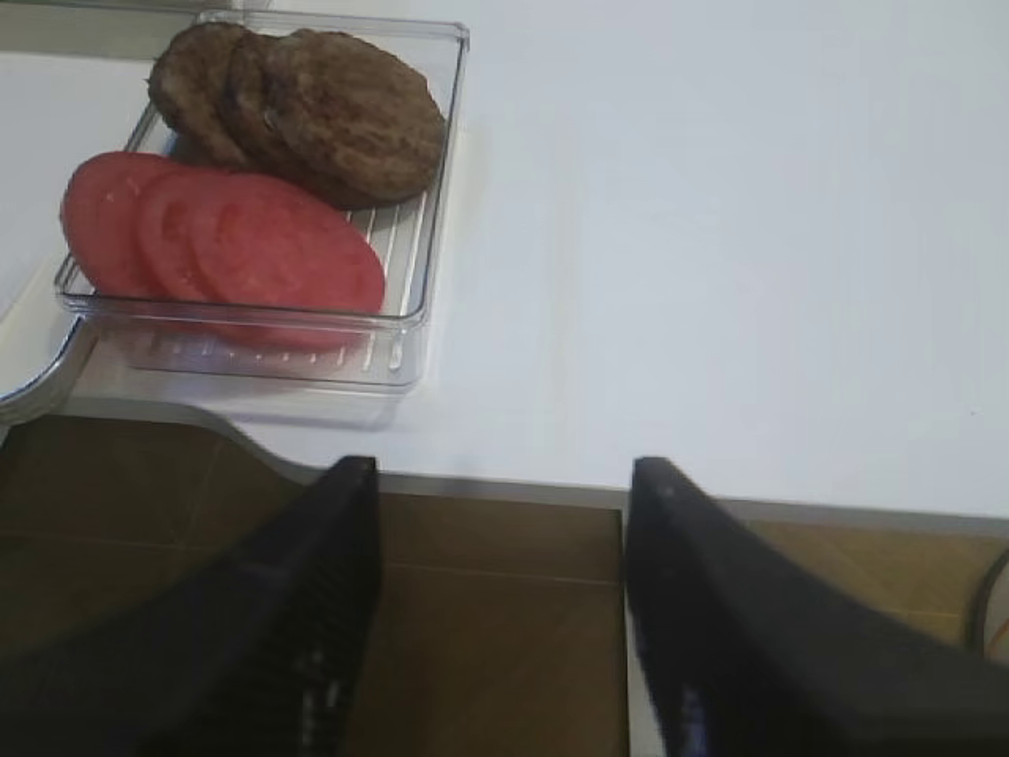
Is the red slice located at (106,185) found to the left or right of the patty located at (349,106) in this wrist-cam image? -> left
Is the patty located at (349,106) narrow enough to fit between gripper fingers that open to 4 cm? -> No
